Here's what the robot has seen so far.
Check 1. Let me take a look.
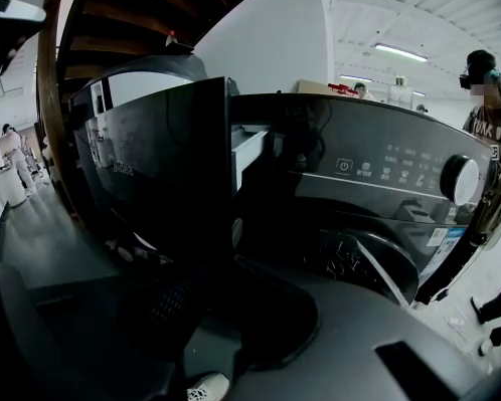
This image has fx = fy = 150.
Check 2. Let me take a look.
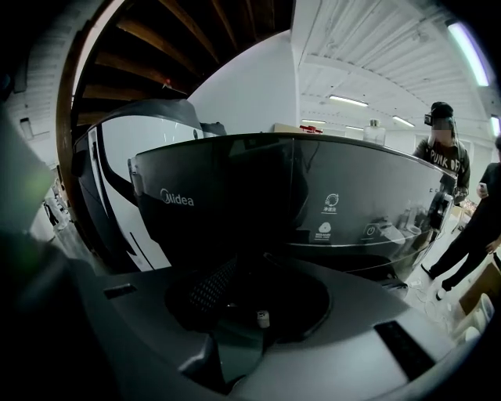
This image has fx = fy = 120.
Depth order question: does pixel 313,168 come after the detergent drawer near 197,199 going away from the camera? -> no
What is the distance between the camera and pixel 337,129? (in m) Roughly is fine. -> 3.56 m
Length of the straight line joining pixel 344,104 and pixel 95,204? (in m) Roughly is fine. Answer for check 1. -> 1.06 m
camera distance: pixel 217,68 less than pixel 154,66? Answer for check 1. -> no
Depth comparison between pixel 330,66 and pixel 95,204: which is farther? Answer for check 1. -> pixel 330,66
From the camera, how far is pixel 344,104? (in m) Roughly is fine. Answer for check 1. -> 0.13 m
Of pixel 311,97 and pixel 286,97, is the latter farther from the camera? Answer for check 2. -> no
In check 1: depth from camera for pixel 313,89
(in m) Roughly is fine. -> 1.16 m
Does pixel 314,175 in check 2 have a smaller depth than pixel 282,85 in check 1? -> yes
